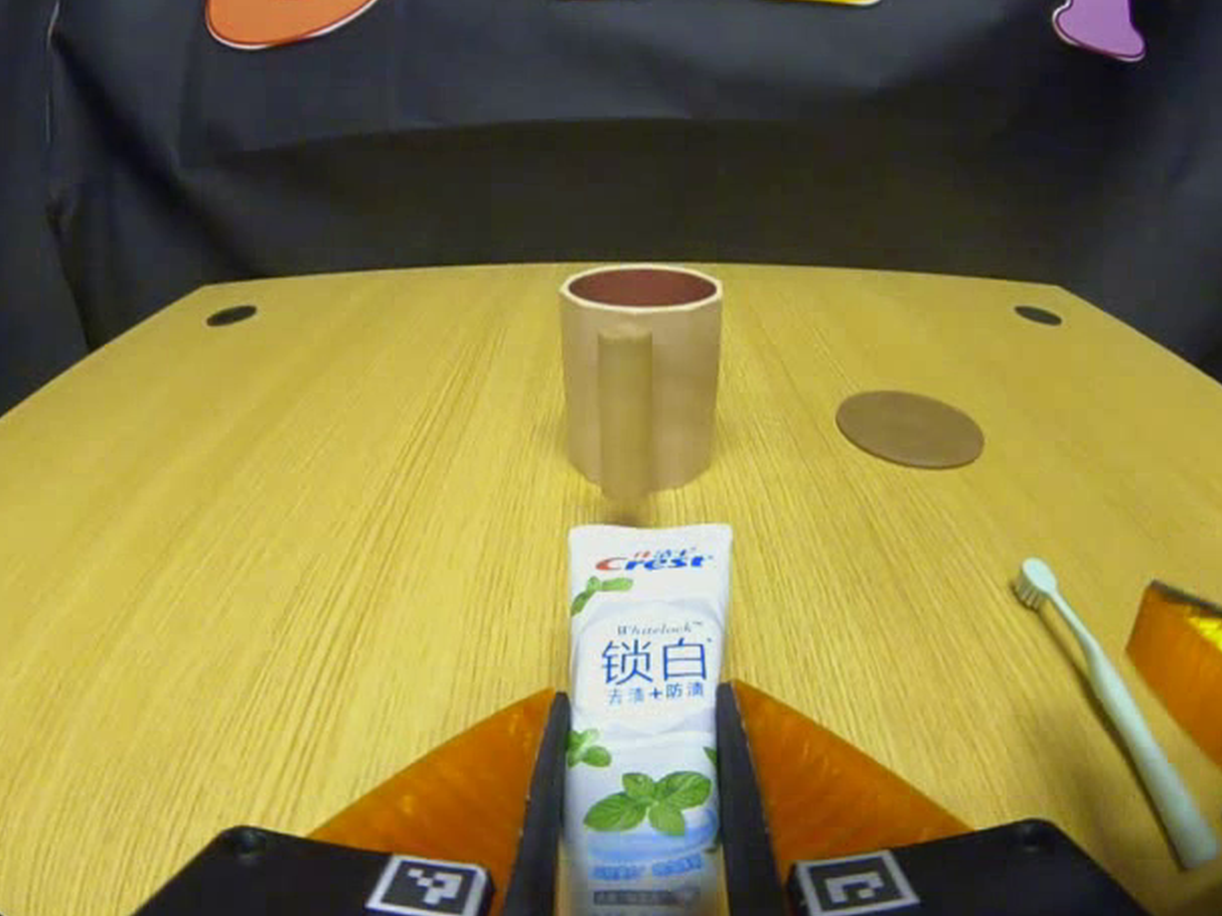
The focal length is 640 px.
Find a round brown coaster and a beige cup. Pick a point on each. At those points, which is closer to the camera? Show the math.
Round brown coaster: pixel (917, 431), depth ~ 33.0 cm
Beige cup: pixel (613, 441), depth ~ 25.3 cm
Comparison: 25.3 < 33.0
Closer to the camera: beige cup
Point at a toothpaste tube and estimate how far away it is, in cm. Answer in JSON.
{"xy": [647, 572], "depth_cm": 14.9}
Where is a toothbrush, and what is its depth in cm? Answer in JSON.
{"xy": [1031, 588], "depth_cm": 21.3}
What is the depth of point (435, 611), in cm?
21.9
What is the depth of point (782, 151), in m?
0.569
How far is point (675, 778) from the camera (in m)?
0.114
